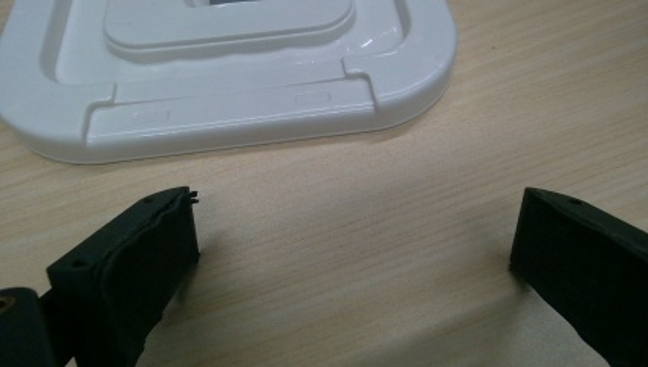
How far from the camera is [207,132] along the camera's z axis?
10.5cm

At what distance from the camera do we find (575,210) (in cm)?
6.8

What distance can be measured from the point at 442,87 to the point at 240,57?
0.244ft

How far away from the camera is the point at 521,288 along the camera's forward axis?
0.300 feet

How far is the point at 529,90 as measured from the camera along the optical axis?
123mm

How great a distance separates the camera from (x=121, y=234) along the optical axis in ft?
0.206

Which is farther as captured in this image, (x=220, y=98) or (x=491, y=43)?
(x=491, y=43)

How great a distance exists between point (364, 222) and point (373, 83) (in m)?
0.046

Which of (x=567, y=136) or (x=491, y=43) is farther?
(x=491, y=43)

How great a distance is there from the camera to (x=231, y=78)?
114mm

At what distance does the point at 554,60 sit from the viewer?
130mm

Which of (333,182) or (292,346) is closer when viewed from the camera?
(292,346)

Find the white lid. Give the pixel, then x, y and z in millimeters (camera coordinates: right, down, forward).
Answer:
(230,69), at (-35, -42, 122)

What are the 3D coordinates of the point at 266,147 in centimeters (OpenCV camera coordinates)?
(-1.9, -1.2, 11.3)

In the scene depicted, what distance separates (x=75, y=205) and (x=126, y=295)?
0.203ft

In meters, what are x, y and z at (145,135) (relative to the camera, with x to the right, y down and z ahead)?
(-0.056, -0.015, 0.104)

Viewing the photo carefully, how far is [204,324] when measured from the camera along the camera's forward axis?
0.290 ft

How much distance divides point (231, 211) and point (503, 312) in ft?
0.270
